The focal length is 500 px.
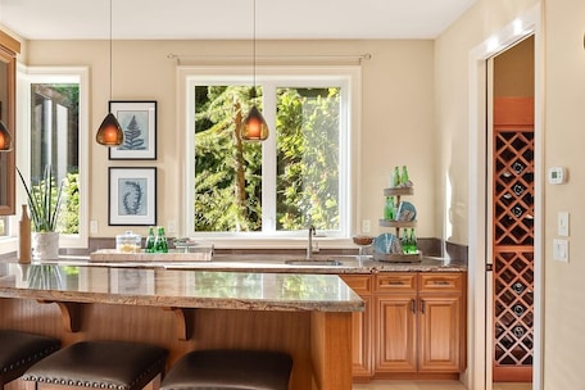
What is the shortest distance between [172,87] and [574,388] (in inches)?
138

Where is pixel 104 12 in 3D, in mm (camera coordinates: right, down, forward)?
(-1382, -1342, 3644)

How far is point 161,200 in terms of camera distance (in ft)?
13.9

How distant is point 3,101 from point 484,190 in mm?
3299

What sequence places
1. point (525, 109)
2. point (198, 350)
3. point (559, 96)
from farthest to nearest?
point (525, 109), point (559, 96), point (198, 350)

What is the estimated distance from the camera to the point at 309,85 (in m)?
4.46

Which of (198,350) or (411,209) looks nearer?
(198,350)

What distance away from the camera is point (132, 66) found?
14.0ft

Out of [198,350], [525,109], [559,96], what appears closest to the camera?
[198,350]

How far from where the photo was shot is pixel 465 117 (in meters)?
3.81

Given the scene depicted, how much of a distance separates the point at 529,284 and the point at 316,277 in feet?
7.87

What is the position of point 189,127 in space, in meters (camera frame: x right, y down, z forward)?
(-0.90, -0.59, 4.35)

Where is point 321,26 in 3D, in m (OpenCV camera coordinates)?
(0.22, -1.33, 4.04)

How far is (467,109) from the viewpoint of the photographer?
12.3ft

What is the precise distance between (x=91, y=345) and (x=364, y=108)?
3.08 m

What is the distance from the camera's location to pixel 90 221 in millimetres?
4192

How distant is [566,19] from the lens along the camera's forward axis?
260 cm

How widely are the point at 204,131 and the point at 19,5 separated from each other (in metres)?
1.68

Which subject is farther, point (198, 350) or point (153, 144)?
point (153, 144)

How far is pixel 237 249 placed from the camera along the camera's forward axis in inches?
168

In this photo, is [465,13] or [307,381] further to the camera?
[465,13]

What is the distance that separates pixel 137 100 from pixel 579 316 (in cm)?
350

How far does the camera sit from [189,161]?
432cm
